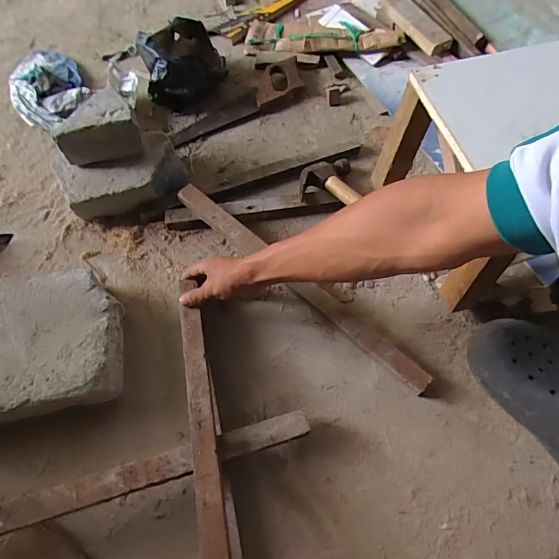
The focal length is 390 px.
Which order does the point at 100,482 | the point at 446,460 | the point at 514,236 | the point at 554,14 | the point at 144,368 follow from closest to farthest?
the point at 514,236 < the point at 100,482 < the point at 446,460 < the point at 144,368 < the point at 554,14

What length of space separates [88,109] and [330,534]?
0.716 meters

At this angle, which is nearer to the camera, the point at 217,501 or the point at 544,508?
the point at 217,501

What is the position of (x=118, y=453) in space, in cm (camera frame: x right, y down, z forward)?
(-22.0, 23.7, 53.5)

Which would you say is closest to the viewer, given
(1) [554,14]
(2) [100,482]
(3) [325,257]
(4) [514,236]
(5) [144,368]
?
(4) [514,236]

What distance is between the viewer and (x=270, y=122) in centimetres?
81.1

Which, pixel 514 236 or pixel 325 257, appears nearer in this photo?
pixel 514 236

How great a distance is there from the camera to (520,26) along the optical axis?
823 millimetres

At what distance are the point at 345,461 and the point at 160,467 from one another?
0.237m

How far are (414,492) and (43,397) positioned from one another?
49.0cm

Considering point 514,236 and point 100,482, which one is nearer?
point 514,236

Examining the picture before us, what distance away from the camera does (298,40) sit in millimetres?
859

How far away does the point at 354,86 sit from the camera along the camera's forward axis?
862 mm

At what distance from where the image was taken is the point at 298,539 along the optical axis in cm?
48.4

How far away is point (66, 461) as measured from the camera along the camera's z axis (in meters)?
0.531

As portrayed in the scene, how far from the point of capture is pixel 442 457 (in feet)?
1.702

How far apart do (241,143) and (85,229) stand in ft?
1.106

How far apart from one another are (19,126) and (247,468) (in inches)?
32.53

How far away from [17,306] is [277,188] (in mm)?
459

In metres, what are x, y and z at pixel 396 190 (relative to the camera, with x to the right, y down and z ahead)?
(0.105, -0.080, 0.350)

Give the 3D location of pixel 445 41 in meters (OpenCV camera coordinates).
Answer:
(0.358, -0.513, 0.844)

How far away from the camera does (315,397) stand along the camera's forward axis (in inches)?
21.96

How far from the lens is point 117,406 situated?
561mm
